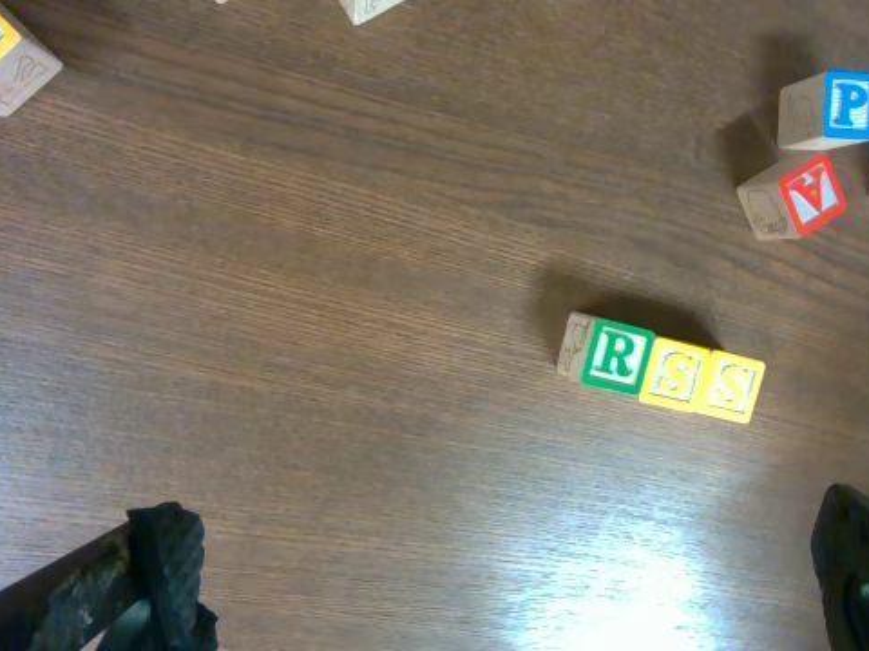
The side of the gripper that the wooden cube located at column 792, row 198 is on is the right.
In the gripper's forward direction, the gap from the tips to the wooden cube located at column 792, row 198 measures 20 cm.
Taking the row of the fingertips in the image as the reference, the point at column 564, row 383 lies above it.
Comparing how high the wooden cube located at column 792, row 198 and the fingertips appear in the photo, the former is higher.
